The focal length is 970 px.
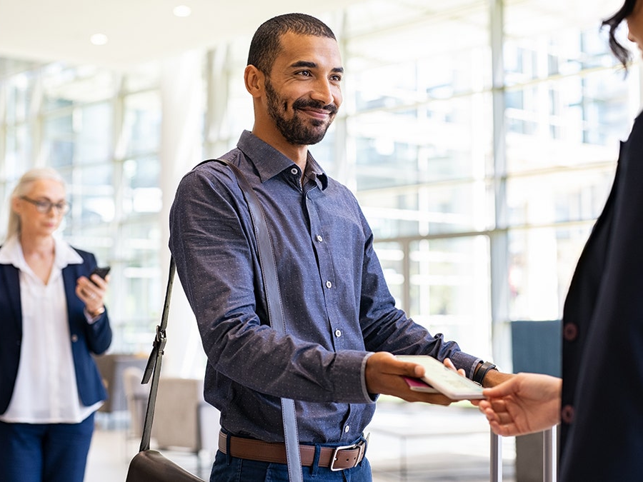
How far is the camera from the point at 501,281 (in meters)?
12.1

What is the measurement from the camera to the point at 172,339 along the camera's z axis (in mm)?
14329

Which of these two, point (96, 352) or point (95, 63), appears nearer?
point (96, 352)

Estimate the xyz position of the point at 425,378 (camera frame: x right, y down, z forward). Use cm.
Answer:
(17, 22, 158)

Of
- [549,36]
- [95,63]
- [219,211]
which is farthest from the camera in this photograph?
[95,63]

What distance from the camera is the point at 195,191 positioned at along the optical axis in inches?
79.4

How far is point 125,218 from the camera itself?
1726 centimetres

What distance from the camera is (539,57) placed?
11.8 meters

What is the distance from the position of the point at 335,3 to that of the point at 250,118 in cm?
433

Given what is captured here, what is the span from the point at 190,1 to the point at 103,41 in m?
2.24

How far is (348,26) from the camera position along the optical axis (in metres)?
13.8

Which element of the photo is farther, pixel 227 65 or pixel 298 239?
pixel 227 65

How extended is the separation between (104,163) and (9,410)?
14329 millimetres

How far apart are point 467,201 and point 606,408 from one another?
11.4 meters

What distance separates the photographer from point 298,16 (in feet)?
7.27

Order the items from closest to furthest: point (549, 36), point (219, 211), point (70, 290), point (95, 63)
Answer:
point (219, 211), point (70, 290), point (549, 36), point (95, 63)

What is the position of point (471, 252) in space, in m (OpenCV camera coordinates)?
(1.95, 0.15, 12.61)

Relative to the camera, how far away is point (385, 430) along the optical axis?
9054 millimetres

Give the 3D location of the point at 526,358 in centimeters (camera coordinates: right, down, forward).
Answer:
(190, 109, 902)

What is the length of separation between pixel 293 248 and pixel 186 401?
7270 millimetres

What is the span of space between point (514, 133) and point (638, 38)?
1086 cm

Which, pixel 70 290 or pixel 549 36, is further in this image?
pixel 549 36

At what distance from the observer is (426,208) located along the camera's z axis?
43.0 ft
